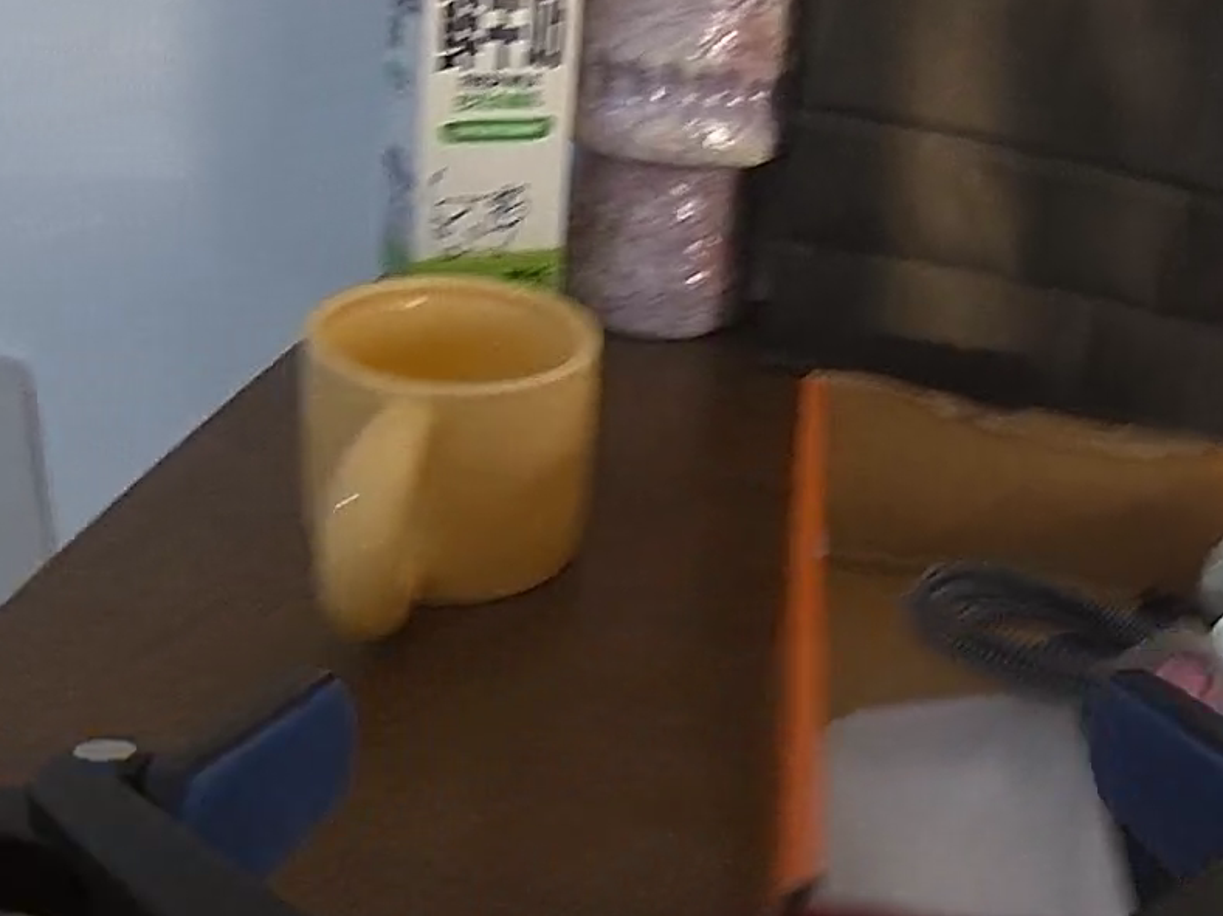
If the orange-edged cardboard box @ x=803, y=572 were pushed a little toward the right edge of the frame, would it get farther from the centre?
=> yes
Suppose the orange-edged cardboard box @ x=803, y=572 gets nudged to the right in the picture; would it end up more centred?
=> no
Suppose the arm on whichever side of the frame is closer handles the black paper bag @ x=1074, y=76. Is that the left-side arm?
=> no
